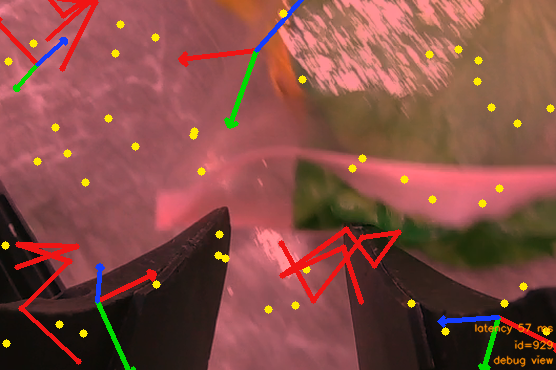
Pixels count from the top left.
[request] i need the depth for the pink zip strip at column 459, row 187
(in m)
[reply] approx. 0.116 m
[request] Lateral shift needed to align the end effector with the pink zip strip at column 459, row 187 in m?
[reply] right by 0.051 m
